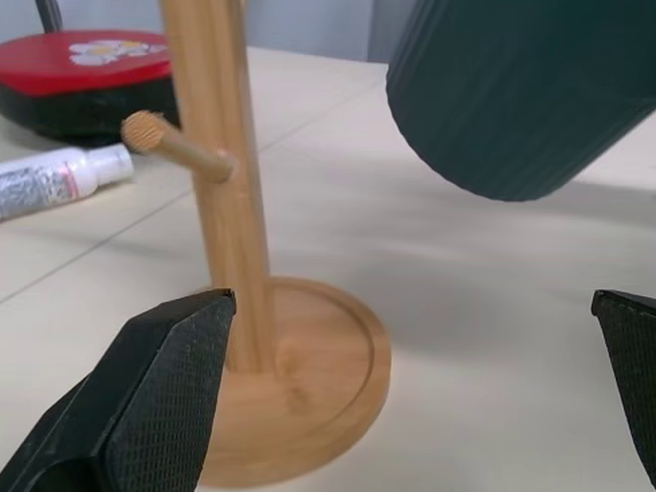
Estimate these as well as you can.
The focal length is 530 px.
The camera depth at the small white tube near x=27, y=187 is 37.5 centimetres.
From where the picture was taken, the point at x=140, y=488 is about 6.4 centimetres away.
Judging by eye, the point at x=224, y=83 is 16.9 centimetres from the camera.
The range from the camera to the point at x=397, y=361 is 25.3 centimetres.
The real-world distance between the small white tube near x=27, y=187 and the point at x=224, y=83 is approximately 26.8 centimetres.
The point at x=169, y=337 has a depth from the camera of 7.3 centimetres.
From the lens, the point at x=93, y=280 is about 31.5 centimetres away.
Checking the point at x=219, y=77 against the point at x=645, y=180, the farther from the camera turns out to be the point at x=645, y=180.
